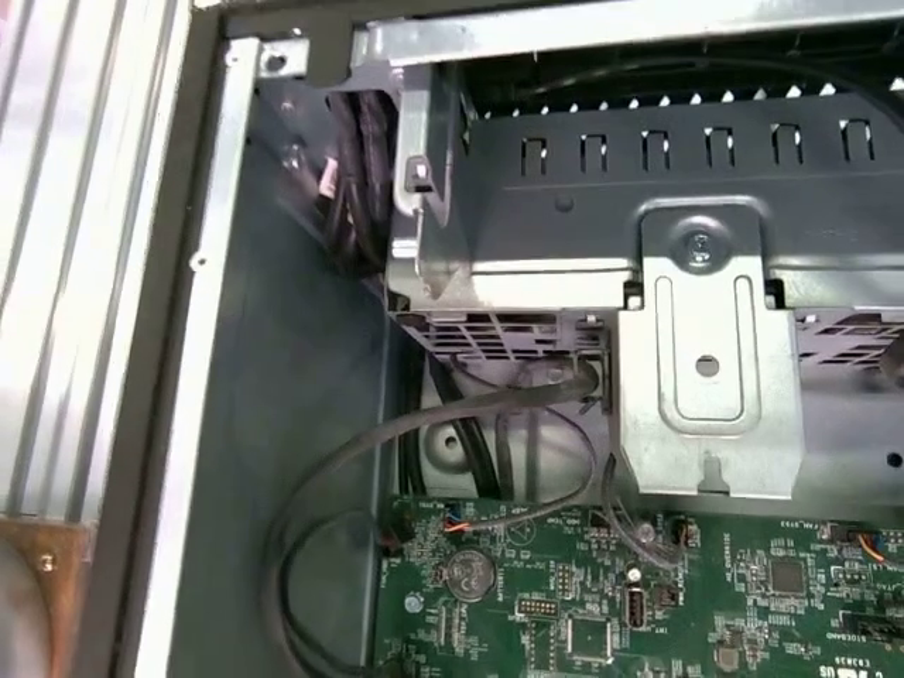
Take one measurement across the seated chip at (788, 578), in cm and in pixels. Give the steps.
Actual span: about 1.3 cm
Opposite edges: (788, 560), (788, 595)
Apparent span = 595 - 560 = 35 px
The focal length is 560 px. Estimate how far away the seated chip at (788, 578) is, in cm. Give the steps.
Depth = focal length * actual span / apparent span = 560 * 1.3 / 35 = 20.8 cm
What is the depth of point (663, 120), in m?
0.159
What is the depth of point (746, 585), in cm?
21.6
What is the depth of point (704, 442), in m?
0.141
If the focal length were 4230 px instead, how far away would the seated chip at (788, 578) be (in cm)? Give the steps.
Depth = focal length * actual span / apparent span = 4230 * 1.3 / 35 = 157.1 cm
